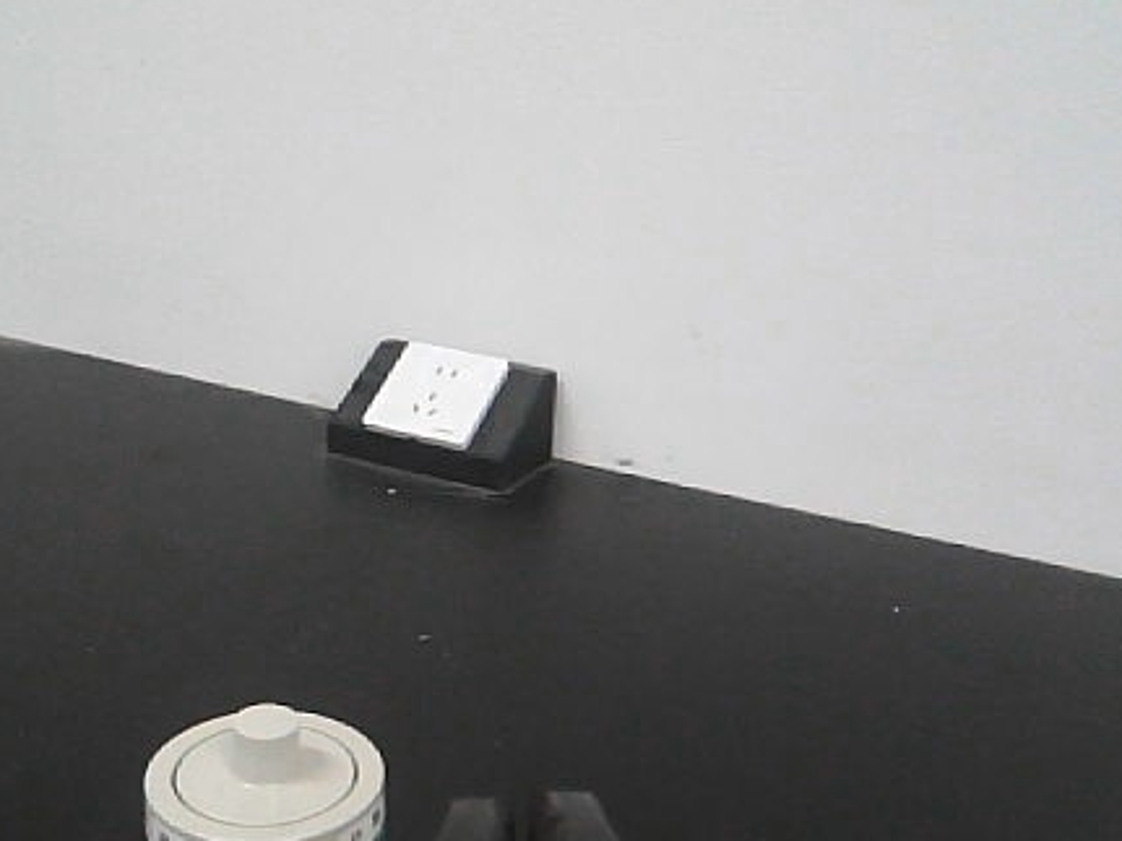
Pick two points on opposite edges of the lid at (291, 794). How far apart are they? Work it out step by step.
Real size ≈ 7.6 cm
Edge pixels: (147, 794), (381, 794)
Apparent size = 381 - 147 = 234 px
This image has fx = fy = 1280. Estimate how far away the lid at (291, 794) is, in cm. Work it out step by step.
Distance from the camera = focal length * real size / apparent size = 1280 * 7.6 / 234 = 41.6 cm
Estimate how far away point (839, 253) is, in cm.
82.3
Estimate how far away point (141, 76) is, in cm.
100.1
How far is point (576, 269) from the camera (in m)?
0.91
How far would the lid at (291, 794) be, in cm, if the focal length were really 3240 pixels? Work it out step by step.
Distance from the camera = focal length * real size / apparent size = 3240 * 7.6 / 234 = 105.2 cm
